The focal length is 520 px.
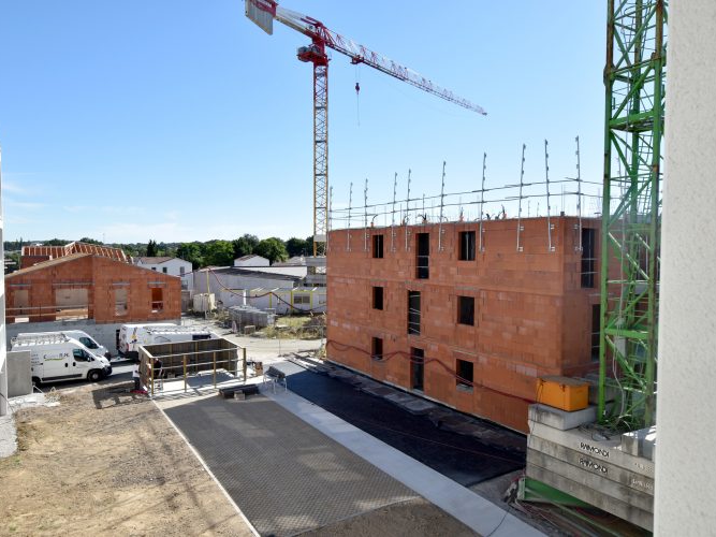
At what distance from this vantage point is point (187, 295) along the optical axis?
45990 mm

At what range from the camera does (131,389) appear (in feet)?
65.4

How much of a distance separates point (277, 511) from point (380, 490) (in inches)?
98.4

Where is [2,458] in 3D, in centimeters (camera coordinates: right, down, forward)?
(-942, 502, 1349)

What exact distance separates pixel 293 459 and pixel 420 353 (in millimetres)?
8144

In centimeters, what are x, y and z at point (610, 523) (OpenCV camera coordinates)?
(514, 521, 1074)

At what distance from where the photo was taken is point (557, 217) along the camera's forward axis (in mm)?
15139

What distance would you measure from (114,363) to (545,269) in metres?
20.3

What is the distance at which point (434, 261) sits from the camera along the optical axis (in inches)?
766

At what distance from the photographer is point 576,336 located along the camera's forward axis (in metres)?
15.4

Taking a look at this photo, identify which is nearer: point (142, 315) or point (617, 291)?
point (617, 291)

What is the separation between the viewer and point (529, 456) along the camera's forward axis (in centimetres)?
1193

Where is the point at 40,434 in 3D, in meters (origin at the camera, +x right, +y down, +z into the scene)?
(-9.42, 4.92, 15.11)

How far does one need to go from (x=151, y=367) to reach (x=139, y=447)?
4989mm

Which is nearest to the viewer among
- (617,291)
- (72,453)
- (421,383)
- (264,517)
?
(264,517)

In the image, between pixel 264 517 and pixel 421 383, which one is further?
pixel 421 383

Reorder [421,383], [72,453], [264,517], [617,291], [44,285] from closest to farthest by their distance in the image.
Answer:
[264,517] → [72,453] → [617,291] → [421,383] → [44,285]

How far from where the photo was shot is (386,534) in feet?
33.6

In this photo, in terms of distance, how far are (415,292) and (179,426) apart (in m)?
10.0

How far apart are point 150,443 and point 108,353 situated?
11247 mm

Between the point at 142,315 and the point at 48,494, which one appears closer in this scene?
the point at 48,494

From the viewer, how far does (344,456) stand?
1404 cm

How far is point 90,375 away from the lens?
70.0ft
